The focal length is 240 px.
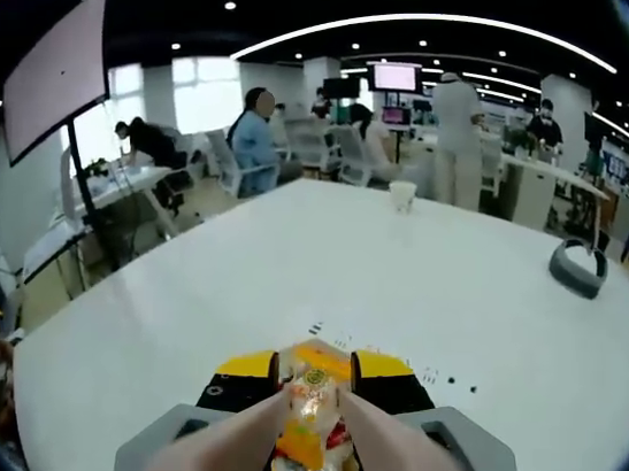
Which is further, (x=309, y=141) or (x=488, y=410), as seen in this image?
(x=309, y=141)

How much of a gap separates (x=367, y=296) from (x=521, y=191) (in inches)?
92.31

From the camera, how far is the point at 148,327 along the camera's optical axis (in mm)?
316

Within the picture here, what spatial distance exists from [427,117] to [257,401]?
557.1 centimetres

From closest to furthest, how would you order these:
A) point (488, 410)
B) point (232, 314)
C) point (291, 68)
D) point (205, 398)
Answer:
point (205, 398), point (488, 410), point (232, 314), point (291, 68)

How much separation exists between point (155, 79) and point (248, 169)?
374.4 centimetres

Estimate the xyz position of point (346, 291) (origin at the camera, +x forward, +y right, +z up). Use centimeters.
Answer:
(38.9, 5.3, -9.1)

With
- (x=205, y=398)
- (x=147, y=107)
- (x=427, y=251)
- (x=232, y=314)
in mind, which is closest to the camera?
(x=205, y=398)

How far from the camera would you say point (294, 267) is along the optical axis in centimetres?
45.6

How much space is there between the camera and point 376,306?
0.35m

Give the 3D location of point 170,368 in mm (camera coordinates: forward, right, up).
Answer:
(254, -197, -181)

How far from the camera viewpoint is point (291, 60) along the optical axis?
489.3 cm

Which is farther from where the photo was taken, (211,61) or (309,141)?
(211,61)

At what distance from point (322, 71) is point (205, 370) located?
6.05m

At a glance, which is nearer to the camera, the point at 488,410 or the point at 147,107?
the point at 488,410

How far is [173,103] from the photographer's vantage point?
356.6cm

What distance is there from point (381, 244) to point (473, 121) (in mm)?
1631

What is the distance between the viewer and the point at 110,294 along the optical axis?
0.38 meters

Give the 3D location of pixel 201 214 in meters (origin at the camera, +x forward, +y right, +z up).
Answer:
(2.753, -1.378, 0.264)

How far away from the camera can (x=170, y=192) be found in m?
1.96

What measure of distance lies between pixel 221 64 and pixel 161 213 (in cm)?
426.4

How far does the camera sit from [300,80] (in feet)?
17.95

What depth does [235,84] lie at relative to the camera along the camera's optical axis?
4445 millimetres
